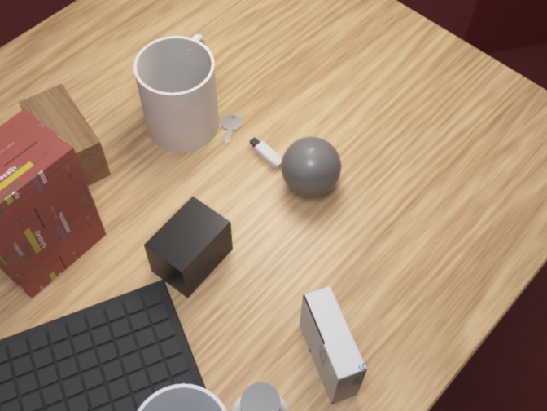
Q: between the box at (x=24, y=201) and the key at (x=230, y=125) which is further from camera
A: The key.
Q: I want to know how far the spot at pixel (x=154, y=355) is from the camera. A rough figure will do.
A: About 66cm.
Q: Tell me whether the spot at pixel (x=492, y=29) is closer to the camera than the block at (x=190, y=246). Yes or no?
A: No.
